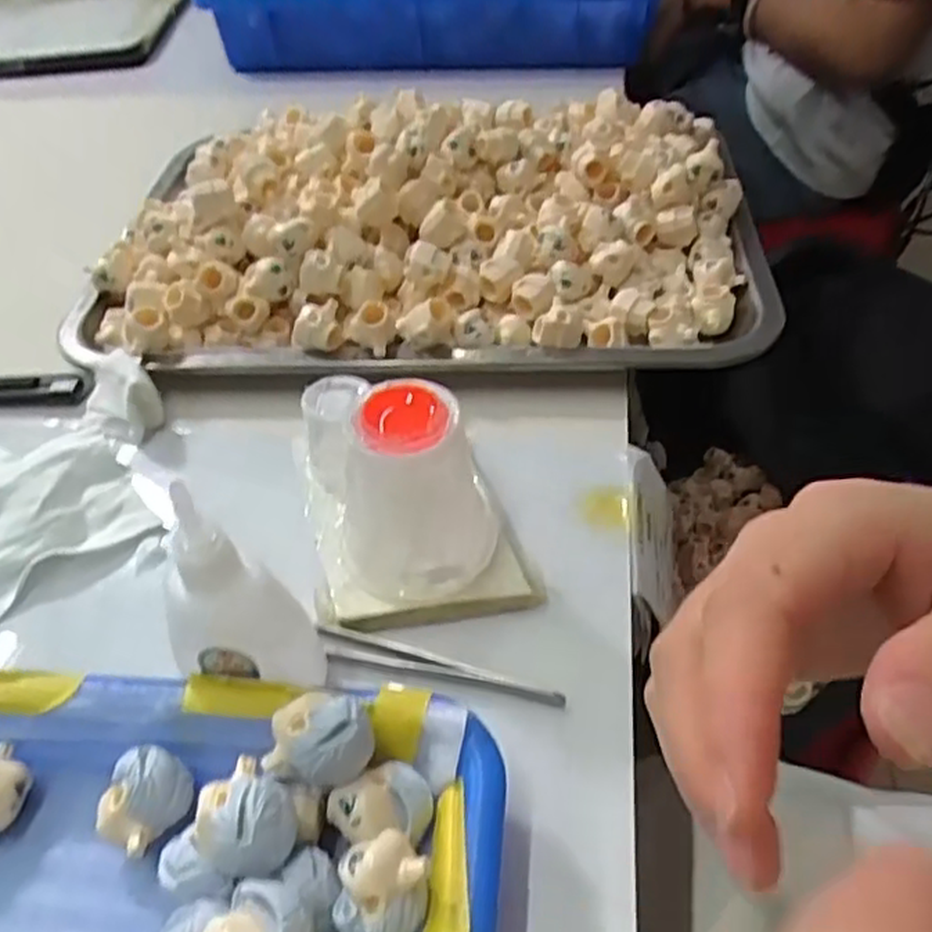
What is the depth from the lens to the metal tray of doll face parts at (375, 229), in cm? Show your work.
Opposite edges: (60, 324), (784, 324)
True span parallel to the image plane ≈ 39.1 cm
Span in the image = 784 - 60 = 724 px
Focal length ≈ 800 px
Distance from the camera = focal length · true span / span in the image = 800 · 39.1 / 724 = 43.2 cm
